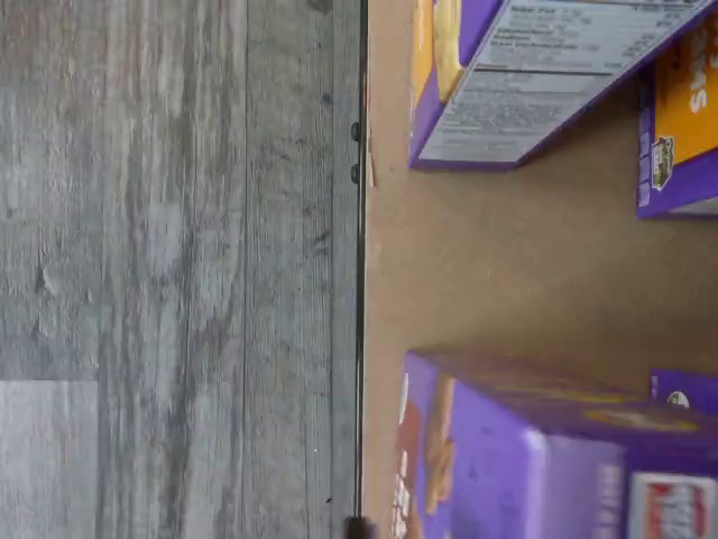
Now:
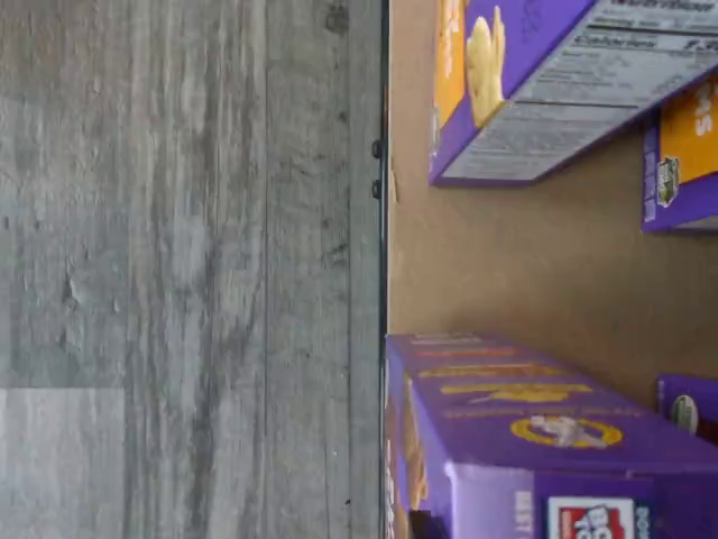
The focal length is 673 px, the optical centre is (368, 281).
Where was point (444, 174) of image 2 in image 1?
[421, 156]
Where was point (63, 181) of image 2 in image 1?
[36, 166]
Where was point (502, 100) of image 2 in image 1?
[460, 68]
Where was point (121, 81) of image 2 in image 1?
[96, 63]
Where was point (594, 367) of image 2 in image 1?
[583, 363]
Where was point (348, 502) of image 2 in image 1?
[329, 501]
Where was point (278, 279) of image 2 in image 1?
[258, 268]
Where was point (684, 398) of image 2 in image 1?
[678, 394]
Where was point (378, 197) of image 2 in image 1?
[357, 182]
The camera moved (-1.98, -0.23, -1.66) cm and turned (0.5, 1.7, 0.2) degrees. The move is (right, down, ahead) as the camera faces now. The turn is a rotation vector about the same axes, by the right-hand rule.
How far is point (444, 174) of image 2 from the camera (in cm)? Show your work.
In image 1: (421, 156)
Lens distortion: small
With the camera's turn undone = (421, 156) rotated by (-0.5, -1.7, -0.2) degrees = (400, 162)
Disparity in x = 400 − 444 = -44 px
Pixels from centre = 400 − 368 = 32 px
Depth = (focal length × move right − pixels from centre × move ahead) / disparity = (673 × (-1.98) − 32 × (-1.66)) / (-44) = (-1332.54 − (-53.12)) / (-44) = -1279.42 / (-44) = 29.1 cm
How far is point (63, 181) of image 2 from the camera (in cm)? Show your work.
In image 1: (36, 166)
Lens distortion: small
With the camera's turn undone = (36, 166) rotated by (-0.5, -1.7, -0.2) degrees = (11, 172)
Disparity in x = 11 − 63 = -52 px
Pixels from centre = 11 − 368 = -357 px
Depth = (focal length × move right − pixels from centre × move ahead) / disparity = (673 × (-1.98) − (-357) × (-1.66)) / (-52) = (-1332.54 − 592.62) / (-52) = -1925.16 / (-52) = 37.0 cm
